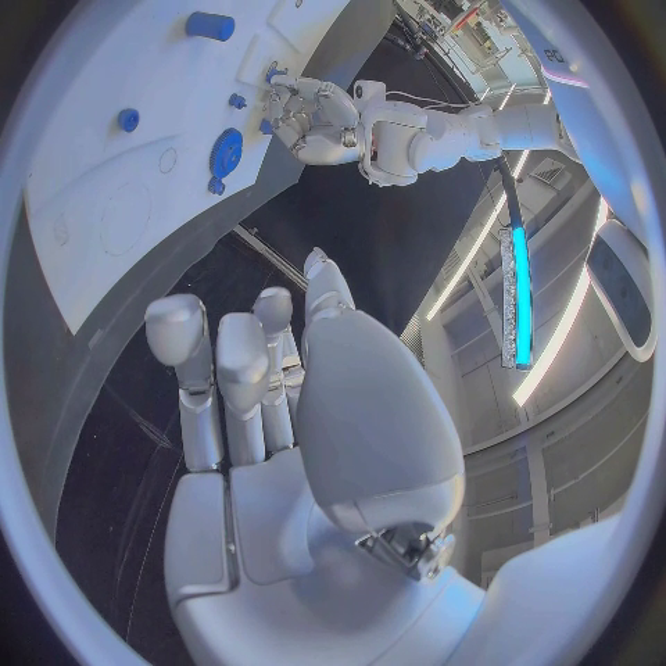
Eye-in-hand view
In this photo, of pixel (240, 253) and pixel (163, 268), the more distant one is pixel (240, 253).
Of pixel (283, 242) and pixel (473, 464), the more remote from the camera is pixel (473, 464).
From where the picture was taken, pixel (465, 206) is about one hundred six centimetres away.
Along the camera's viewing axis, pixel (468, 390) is two hundred twenty centimetres out.
